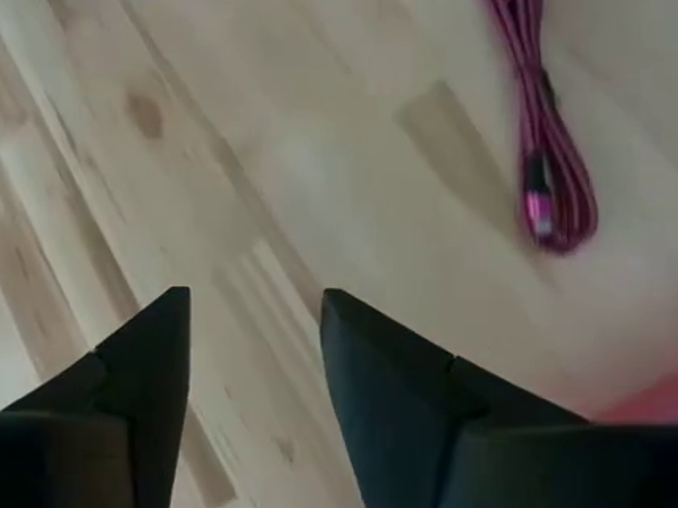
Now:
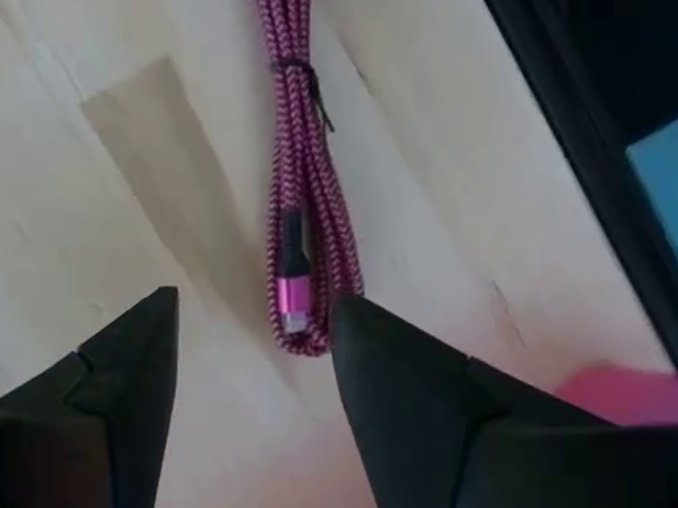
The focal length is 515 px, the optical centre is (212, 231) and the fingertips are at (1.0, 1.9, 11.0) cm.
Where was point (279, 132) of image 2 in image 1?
[522, 110]
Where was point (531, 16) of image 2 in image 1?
out of view
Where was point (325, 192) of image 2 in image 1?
[559, 142]
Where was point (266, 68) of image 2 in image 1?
[512, 77]
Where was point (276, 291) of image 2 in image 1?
[526, 207]
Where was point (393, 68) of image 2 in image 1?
[613, 61]
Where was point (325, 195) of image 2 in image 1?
[559, 144]
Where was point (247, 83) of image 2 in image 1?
[499, 89]
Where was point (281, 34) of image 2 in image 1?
[517, 49]
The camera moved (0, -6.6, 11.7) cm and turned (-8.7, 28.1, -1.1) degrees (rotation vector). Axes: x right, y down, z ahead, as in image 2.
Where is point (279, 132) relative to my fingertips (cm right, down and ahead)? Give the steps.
Match in image 1: (522, 110)
Lens distortion: small
Without the rotation = (522, 110) rotated by (8.7, -28.1, 1.1) degrees = (247, 51)
Disparity in y = 51 - 132 = -81 px
Pixels from centre = 51 - 231 = -180 px
Depth = (focal length * move down - pixels from centre * move ahead) / disparity = (515 * (-6.6) - (-180) * 11.7) / (-81) = (-3399 - (-2106)) / (-81) = -1293 / (-81) = 16.0 cm
Right of the camera = (x - centre x) * depth / focal length = (279 - 212) * 16.0 / 515 = 2.1 cm
Down from the camera = (y - centre y) * depth / focal length = (132 - 231) * 16.0 / 515 = -3.1 cm
From the fingertips = (right, down, depth) - fingertips = (2.1, -3.1, 16.0) - (1.0, 1.9, 11.0) = (1.1, -5.0, 5.0) cm
Is that point where the fingertips would close? no
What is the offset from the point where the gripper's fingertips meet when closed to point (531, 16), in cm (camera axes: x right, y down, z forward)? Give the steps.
Match in image 1: out of view, so can't triangulate
Depth: about 17.4 cm
Right of the camera: about 10.9 cm
Down from the camera: about -7.4 cm
From the fingertips = (right, down, depth) - fingertips = (10.9, -7.4, 17.4) - (1.0, 1.9, 11.0) = (9.9, -9.3, 6.4) cm
Is that point where the fingertips would close? no
